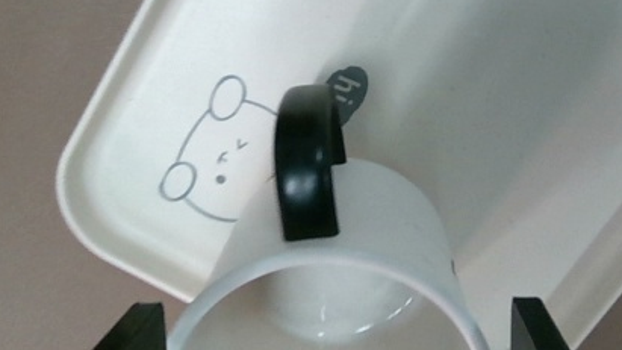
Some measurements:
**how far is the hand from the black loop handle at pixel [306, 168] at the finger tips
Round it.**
4 cm

